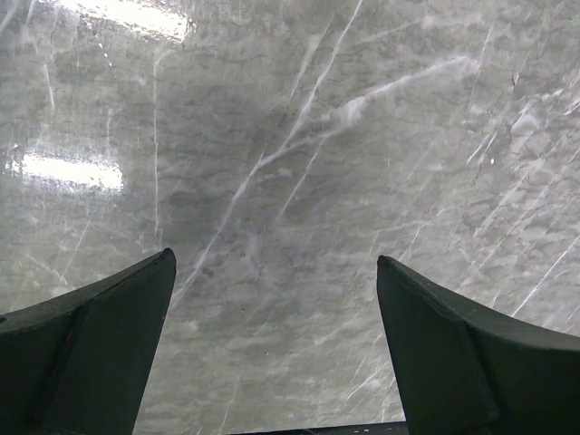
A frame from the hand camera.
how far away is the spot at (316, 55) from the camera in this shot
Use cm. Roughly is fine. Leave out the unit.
20
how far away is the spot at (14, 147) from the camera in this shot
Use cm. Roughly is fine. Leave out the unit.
17
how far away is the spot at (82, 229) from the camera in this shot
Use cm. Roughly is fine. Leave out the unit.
19
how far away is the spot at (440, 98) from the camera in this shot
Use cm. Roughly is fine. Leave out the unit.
23
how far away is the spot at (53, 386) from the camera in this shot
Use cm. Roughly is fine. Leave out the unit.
7
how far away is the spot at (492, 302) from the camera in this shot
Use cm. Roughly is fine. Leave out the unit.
32
